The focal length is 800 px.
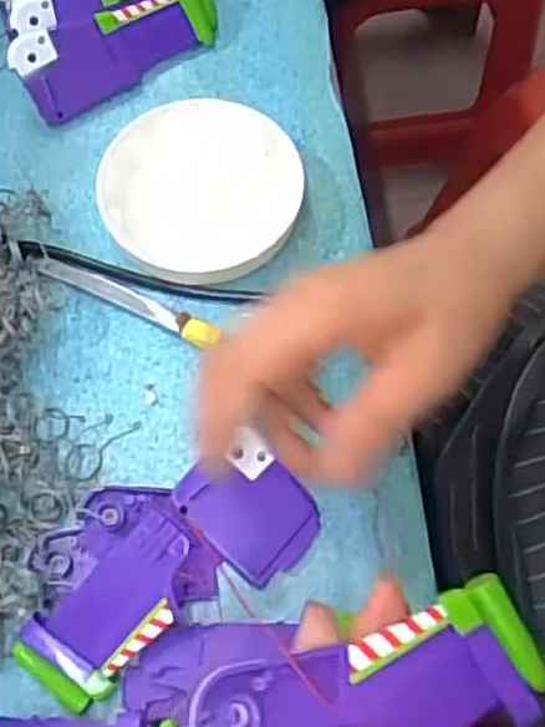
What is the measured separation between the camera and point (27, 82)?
438 millimetres

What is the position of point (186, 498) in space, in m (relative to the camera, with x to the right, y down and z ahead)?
(-0.042, 0.060, 0.376)

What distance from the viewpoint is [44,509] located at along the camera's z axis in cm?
37.6

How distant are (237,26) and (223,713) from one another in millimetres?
383

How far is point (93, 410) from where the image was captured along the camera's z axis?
15.73 inches

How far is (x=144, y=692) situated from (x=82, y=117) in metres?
0.306

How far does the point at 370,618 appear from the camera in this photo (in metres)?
0.291

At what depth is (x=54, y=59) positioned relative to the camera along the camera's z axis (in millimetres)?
433

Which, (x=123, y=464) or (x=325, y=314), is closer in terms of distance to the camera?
(x=325, y=314)

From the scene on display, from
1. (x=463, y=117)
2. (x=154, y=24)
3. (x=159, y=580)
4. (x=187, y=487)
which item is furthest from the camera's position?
(x=463, y=117)

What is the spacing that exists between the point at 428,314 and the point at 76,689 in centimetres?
21.1

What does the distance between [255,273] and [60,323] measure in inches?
4.19

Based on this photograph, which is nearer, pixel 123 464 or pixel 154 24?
pixel 123 464

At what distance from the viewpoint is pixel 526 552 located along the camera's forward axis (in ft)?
1.330

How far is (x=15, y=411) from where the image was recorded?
1.275ft

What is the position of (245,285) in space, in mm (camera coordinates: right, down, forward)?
(-15, -42, 413)

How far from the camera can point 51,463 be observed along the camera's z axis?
0.386 meters

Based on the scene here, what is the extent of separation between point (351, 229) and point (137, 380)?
139mm

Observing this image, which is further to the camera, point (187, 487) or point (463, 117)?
point (463, 117)

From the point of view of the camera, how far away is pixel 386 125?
3.571 ft

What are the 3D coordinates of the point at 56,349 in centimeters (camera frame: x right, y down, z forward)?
(-11.4, -0.8, 41.1)

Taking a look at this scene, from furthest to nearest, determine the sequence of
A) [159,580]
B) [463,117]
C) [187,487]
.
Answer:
1. [463,117]
2. [187,487]
3. [159,580]

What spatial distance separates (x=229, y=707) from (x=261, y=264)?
8.51 inches
